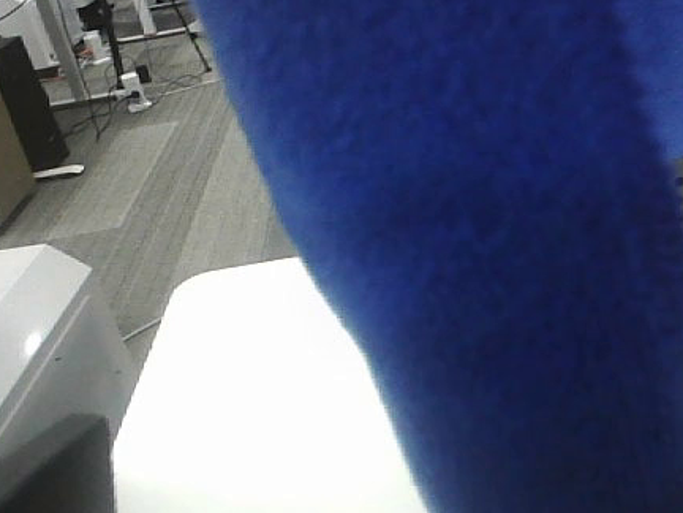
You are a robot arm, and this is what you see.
1. What's the distance to the worktop at (274, 467) from the camera position? I need it in cm. Format: JSON
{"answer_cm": 46.0}
2. Assess if point (108, 171) is at a larger distance from the camera than point (315, 315). Format: JSON
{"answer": true}
3. Of point (11, 417) and point (261, 241), which is a longer way from the camera? Format: JSON
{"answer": "point (261, 241)"}
4. point (166, 233) or point (45, 323) nearer to camera
Format: JSON
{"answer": "point (45, 323)"}
